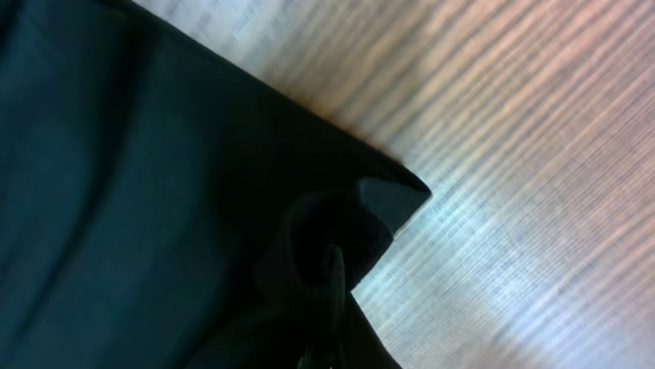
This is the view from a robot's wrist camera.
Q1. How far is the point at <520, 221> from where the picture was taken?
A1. 16.9 centimetres.

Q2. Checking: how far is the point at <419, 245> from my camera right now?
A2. 16.8 centimetres.

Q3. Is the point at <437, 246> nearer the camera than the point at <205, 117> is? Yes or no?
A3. No.

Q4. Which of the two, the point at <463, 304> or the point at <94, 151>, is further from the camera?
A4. The point at <463, 304>.

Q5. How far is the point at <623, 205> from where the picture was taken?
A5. 17.2 centimetres.

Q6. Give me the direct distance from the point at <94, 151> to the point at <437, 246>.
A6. 16.1 centimetres.

